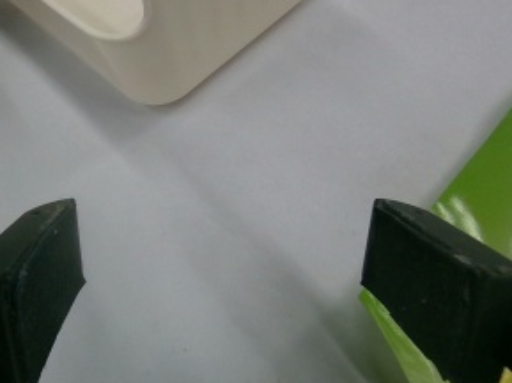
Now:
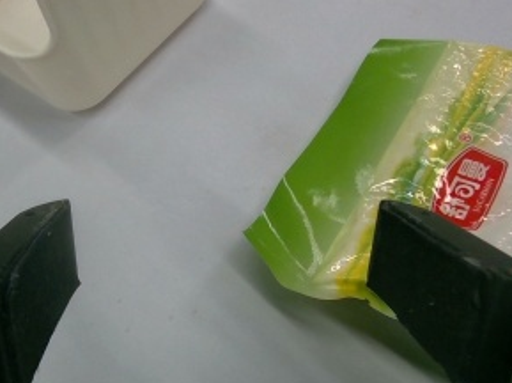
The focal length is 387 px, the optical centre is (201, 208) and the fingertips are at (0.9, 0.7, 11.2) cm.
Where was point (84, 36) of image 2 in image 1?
[179, 21]
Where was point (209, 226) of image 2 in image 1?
[303, 274]
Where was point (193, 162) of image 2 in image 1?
[288, 187]
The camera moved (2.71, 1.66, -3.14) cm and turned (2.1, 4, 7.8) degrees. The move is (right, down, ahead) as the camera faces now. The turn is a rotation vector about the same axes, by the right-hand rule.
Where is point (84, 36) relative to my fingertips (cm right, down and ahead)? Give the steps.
Match in image 1: (179, 21)
Lens distortion: small
Without the rotation = (179, 21) rotated by (-2.1, -4, -7.8) degrees = (128, 43)
Shift in x = 128 - 84 = 44 px
Pixels from centre = 128 - 201 = -73 px
Depth = (focal length * move right - pixels from centre * move ahead) / shift = (387 * 2.71 - (-73) * (-3.14)) / 44 = (1048.77 - 229.22) / 44 = 819.55 / 44 = 18.6 cm
Right of the camera = (x - centre x) * depth / focal length = (84 - 201) * 18.6 / 387 = -5.6 cm
Down from the camera = (y - centre y) * depth / focal length = (36 - 208) * 18.6 / 387 = -8.3 cm
From the fingertips = (right, down, depth) - fingertips = (-5.6, -8.3, 18.6) - (0.9, 0.7, 11.2) = (-6.5, -9.0, 7.4) cm
Is that point where the fingertips would close? no
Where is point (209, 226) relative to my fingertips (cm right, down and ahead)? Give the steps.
Match in image 1: (303, 274)
Lens distortion: small
Without the rotation = (303, 274) rotated by (-2.1, -4, -7.8) degrees = (284, 275)
Shift in x = 284 - 209 = 75 px
Pixels from centre = 284 - 201 = 83 px
Depth = (focal length * move right - pixels from centre * move ahead) / shift = (387 * 2.71 - 83 * (-3.14)) / 75 = (1048.77 - (-260.62)) / 75 = 1309.39 / 75 = 17.5 cm
Right of the camera = (x - centre x) * depth / focal length = (209 - 201) * 17.5 / 387 = 0.4 cm
Down from the camera = (y - centre y) * depth / focal length = (226 - 208) * 17.5 / 387 = 0.8 cm
From the fingertips = (right, down, depth) - fingertips = (0.4, 0.8, 17.5) - (0.9, 0.7, 11.2) = (-0.5, 0.1, 6.3) cm
Is that point where the fingertips would close? no
